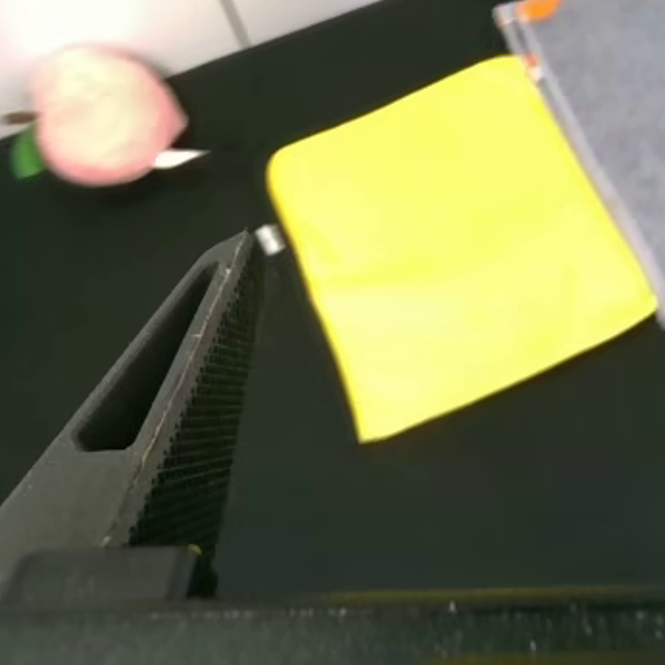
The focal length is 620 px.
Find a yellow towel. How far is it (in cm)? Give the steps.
Pixel: (473, 273)
Edges: (314, 302), (588, 184)
Apparent span = √((588 − 314)² + (302 − 184)²) = 298 px
Actual span ≈ 24.1 cm
Depth = focal length × actual span ÷ apparent span = 620 × 24.1 ÷ 298 = 50.1 cm
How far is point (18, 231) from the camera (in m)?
0.515
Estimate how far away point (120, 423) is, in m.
0.088
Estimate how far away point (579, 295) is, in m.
0.477
